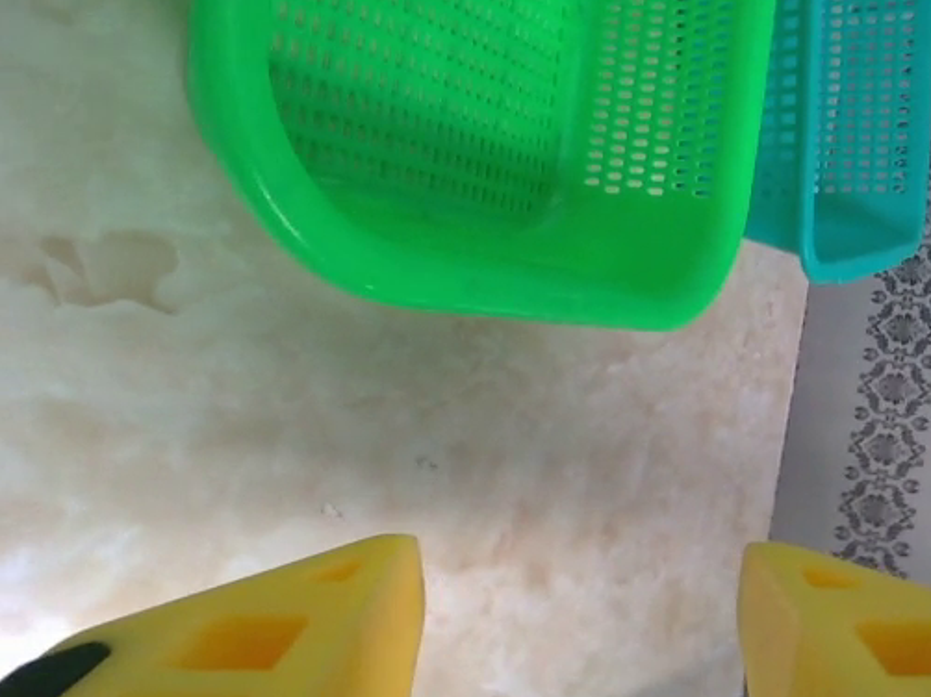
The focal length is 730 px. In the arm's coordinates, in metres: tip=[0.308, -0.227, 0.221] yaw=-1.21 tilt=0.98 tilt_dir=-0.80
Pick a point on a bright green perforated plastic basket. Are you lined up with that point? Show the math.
Bright green perforated plastic basket: at (479, 71)
Spot straight below the gripper: (19, 372)
Gap right in the image ≈ 0.183 m
Gap up in the image ≈ 0.115 m
Image right, in the arm's axes = (cos(yaw), sin(yaw)) = (cos(-1.21), sin(-1.21)) = (0.353, -0.936)
Image up, in the arm's axes = (-sin(yaw), cos(yaw)) = (0.936, 0.353)
Move = gap right × image right + gap up × image up = 0.183 × (0.353, -0.936) + 0.115 × (0.936, 0.353) = (0.172, -0.131) m
Goal = tip + move = (0.308, -0.227) + (0.172, -0.131) = (0.480, -0.358) m
Distance to move = √(0.172² + (-0.131)²) = 0.216 m
Lined up (within 0.02 m)? 0.216 ≥ 0.02, so no
